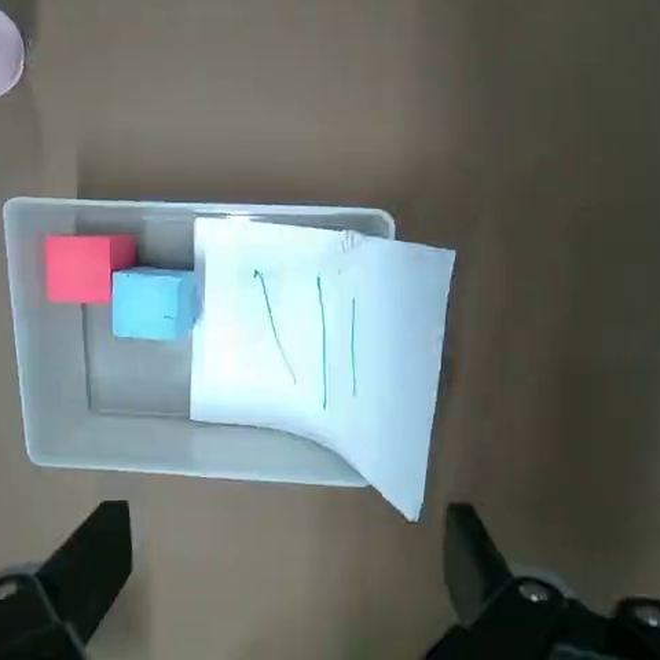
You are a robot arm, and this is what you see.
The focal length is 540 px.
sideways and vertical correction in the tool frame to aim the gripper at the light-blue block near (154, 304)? 5.8in to the left, 1.5in up.
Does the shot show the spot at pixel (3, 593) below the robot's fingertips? Yes.
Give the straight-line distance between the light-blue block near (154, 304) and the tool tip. 14.6in.
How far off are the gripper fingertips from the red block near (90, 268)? 15.6in.
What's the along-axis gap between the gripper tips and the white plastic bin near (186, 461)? 12.9in.
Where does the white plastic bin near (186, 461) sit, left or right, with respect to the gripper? Left.
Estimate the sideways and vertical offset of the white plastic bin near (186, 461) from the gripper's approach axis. 4.8in to the left, 4.2in down.
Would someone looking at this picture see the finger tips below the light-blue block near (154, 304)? Yes.
